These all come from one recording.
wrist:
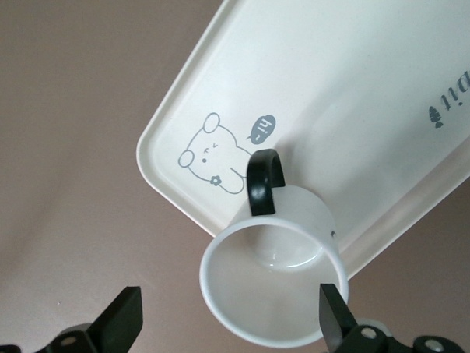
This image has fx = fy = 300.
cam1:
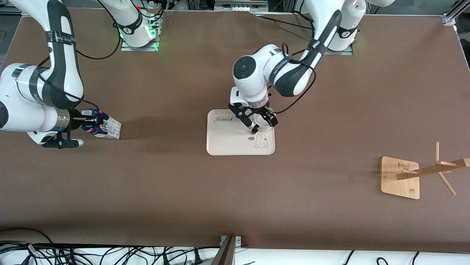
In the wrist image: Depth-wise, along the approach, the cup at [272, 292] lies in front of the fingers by 2.9 in.
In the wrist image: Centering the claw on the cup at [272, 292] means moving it 1.1 in right and 1.4 in down.
